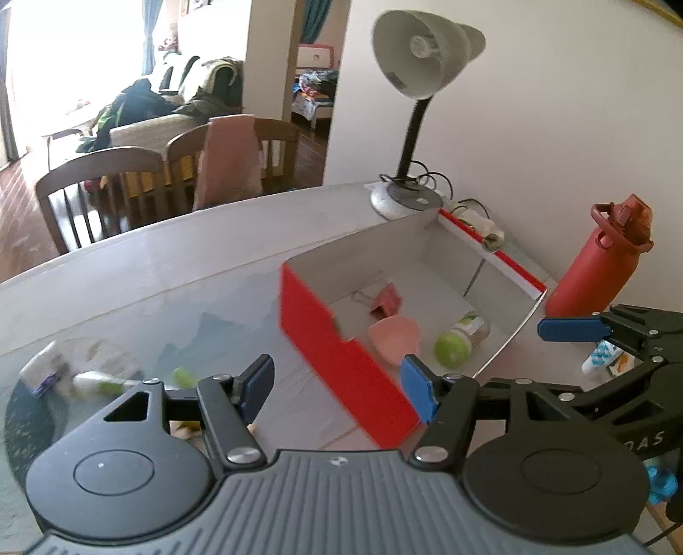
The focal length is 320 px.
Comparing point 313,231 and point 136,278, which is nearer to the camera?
point 136,278

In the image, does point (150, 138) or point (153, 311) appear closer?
point (153, 311)

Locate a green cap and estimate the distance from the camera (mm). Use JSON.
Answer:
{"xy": [458, 339], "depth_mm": 362}

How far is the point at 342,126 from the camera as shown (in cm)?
107.0

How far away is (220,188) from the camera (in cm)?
95.9

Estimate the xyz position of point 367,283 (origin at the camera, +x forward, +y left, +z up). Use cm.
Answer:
(46.6, -4.3, 0.1)

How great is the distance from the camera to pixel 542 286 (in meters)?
0.37

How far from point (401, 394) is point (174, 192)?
3.007ft

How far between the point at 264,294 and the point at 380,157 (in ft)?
2.38

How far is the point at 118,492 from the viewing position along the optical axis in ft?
0.13

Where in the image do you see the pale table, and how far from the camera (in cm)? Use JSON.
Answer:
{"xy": [179, 256], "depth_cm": 46.4}

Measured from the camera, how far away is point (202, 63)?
62.42 inches

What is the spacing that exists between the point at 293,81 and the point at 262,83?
0.23m

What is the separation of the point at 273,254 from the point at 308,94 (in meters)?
3.20

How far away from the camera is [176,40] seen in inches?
113.30

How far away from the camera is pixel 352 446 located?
301 mm

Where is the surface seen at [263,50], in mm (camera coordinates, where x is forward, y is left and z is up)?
(1538, 456, 1434)

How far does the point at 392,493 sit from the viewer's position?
49 millimetres

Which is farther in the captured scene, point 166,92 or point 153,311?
point 166,92
